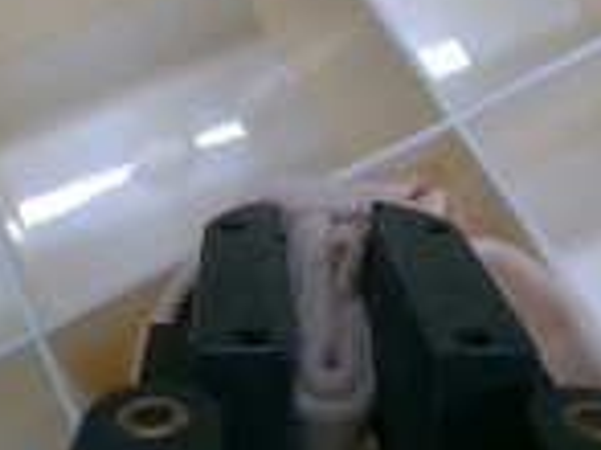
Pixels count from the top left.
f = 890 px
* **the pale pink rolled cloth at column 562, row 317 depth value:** 3.8 inches.
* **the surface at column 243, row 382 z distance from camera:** 2.9 inches.
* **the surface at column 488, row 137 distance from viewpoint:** 5.0 inches.
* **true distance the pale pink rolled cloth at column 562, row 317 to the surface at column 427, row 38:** 3.4 inches.
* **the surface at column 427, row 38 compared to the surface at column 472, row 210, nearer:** The surface at column 472, row 210.
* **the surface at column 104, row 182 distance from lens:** 6.1 inches.
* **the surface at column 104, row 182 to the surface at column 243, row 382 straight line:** 3.6 inches.
